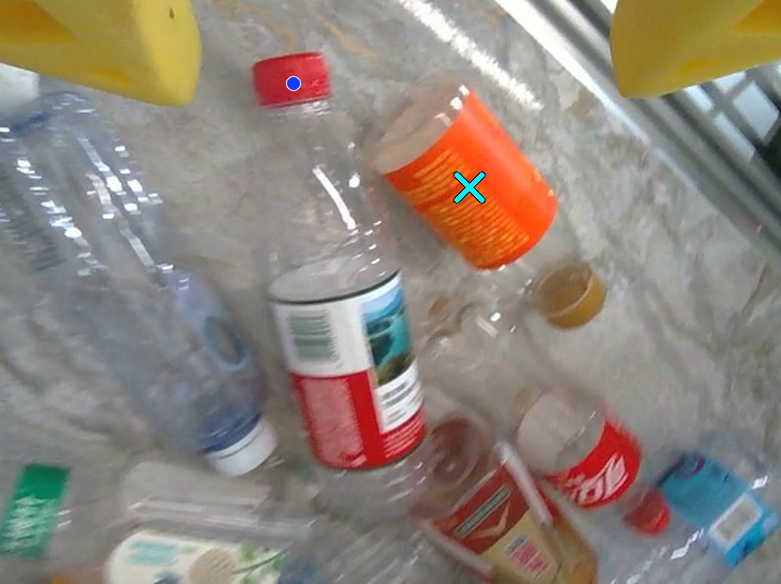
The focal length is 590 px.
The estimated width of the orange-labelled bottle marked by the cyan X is 54 mm.
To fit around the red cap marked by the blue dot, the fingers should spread 20 mm.
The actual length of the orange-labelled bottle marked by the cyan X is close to 154 mm.
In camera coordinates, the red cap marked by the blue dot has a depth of 240 mm.
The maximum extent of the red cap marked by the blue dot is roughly 32 mm.
